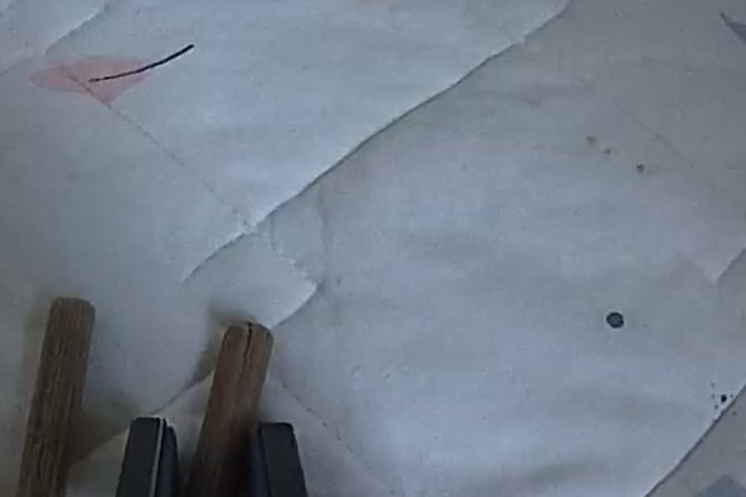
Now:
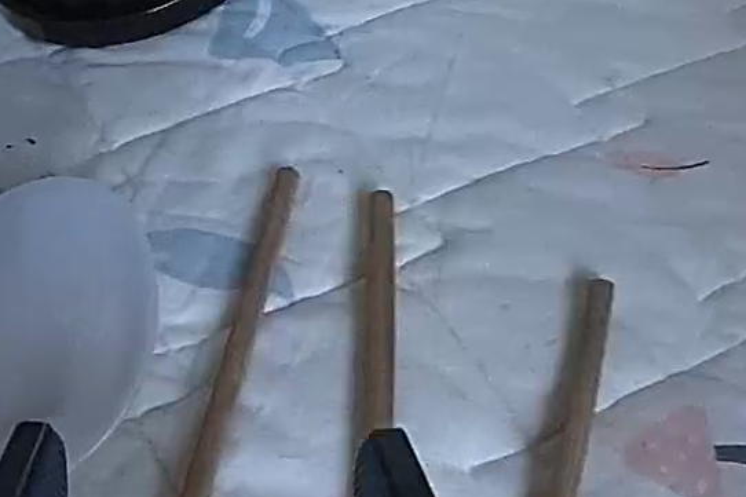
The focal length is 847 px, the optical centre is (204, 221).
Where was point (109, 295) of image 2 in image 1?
out of view
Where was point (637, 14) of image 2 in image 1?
out of view
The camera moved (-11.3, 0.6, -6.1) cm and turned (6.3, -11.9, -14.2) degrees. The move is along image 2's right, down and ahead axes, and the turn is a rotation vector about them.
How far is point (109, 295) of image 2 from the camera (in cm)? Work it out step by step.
In image 1: out of view, so can't triangulate
Estimated depth ~ 23.9 cm
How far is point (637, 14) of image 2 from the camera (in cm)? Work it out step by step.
In image 1: out of view, so can't triangulate
Estimated depth ~ 26.1 cm
